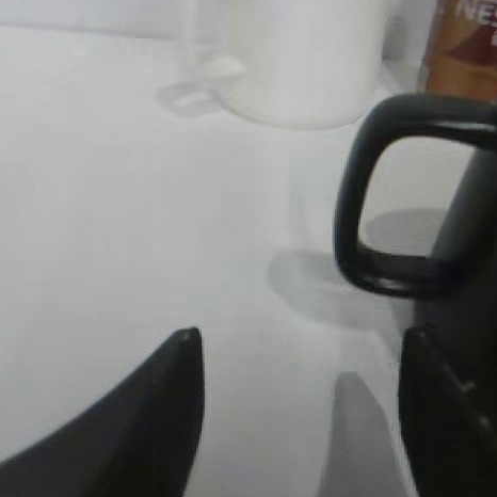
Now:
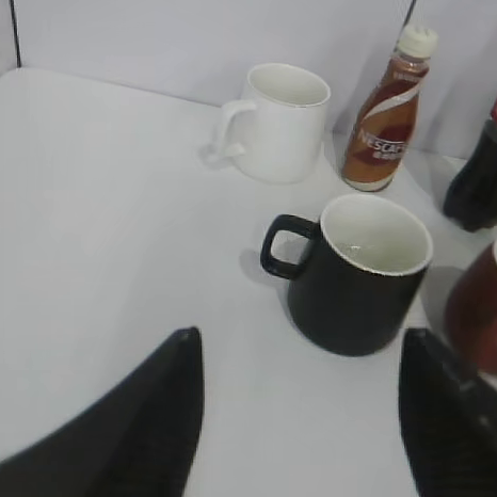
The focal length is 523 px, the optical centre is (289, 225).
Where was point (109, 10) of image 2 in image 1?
out of view
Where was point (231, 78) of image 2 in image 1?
out of view
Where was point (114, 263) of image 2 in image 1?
out of view
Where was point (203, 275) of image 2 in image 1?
[182, 327]
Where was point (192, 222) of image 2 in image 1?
[149, 210]
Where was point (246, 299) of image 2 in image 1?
[310, 374]
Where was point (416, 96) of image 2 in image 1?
out of view
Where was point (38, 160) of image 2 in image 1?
out of view
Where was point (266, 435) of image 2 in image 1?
out of view
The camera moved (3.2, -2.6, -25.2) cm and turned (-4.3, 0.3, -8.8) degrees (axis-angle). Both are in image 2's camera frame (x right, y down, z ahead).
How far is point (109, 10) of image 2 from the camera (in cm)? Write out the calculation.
In image 1: out of view, so can't triangulate
Depth by eye ≈ 53.6 cm
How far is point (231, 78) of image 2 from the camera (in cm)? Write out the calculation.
In image 1: out of view, so can't triangulate
Depth by eye ≈ 58.0 cm
